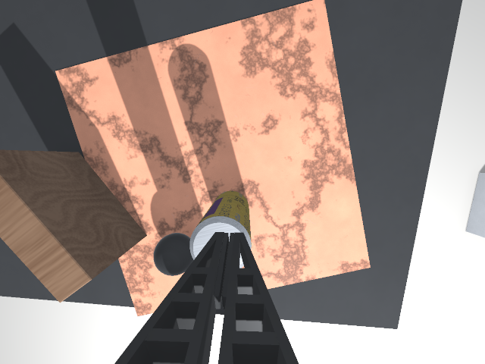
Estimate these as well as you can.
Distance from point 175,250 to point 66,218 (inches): 4.8 in
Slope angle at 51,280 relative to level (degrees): 0°
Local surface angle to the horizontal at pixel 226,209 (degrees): 90°
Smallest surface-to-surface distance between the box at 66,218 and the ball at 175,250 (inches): 1.1 in
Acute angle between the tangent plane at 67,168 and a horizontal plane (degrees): 90°
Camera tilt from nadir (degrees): 7°
